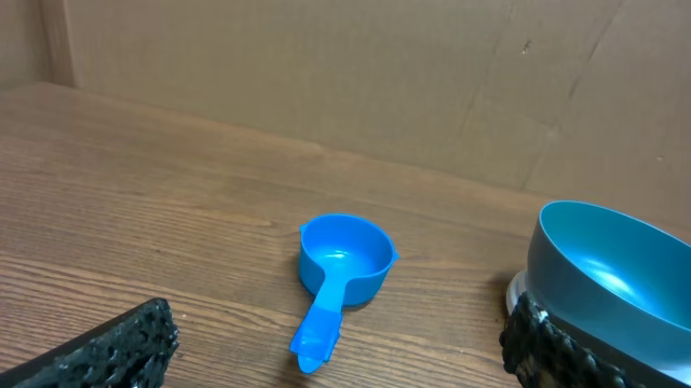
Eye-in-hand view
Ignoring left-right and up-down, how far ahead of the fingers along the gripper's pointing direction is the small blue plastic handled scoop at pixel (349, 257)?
approx. 228 millimeters
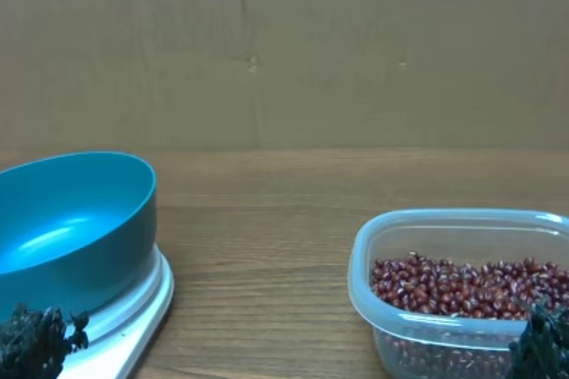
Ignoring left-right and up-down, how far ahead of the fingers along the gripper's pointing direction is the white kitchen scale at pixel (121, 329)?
approx. 175 millimeters
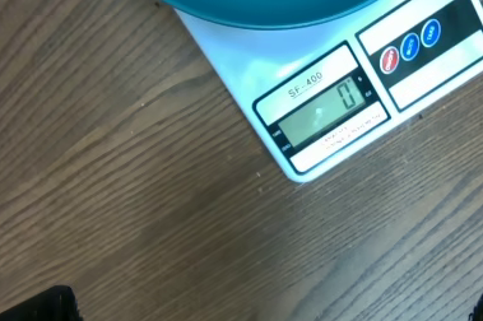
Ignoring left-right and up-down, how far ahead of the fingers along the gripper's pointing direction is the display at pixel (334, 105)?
approx. 172 millimeters
